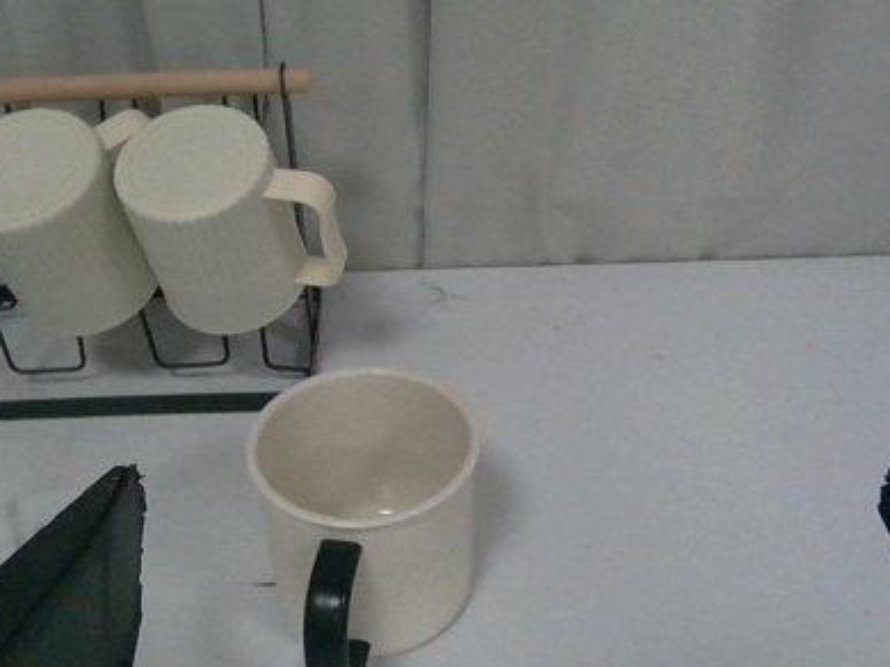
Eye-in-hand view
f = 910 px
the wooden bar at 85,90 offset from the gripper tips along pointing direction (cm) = 38.9
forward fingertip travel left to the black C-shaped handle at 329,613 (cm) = 13.9
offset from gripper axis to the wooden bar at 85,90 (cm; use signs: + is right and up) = (-18.0, -9.1)
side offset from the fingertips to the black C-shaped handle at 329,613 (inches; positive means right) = -1.4
